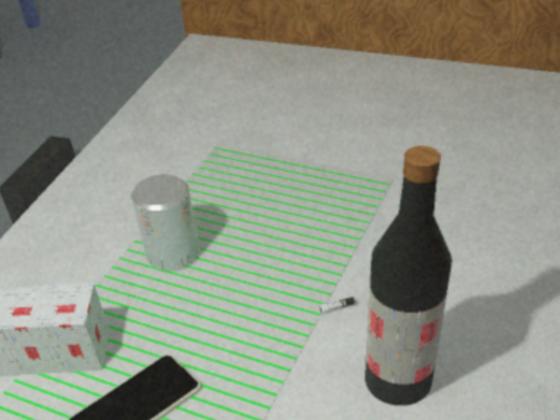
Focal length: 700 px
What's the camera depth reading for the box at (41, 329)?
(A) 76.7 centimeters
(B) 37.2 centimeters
(A)
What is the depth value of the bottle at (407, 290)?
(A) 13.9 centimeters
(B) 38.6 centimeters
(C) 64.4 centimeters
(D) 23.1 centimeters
(C)
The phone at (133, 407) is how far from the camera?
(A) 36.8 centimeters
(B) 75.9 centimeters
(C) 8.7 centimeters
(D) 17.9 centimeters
(B)
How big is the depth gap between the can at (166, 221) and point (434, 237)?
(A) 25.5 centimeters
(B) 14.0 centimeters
(A)
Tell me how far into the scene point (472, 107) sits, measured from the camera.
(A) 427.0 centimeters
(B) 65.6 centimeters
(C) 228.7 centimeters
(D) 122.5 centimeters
(D)
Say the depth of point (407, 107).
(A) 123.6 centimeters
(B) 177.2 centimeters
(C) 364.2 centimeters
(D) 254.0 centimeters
(A)
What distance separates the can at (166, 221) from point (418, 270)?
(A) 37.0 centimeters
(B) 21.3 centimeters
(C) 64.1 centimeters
(A)
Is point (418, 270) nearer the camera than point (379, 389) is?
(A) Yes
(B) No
(A)
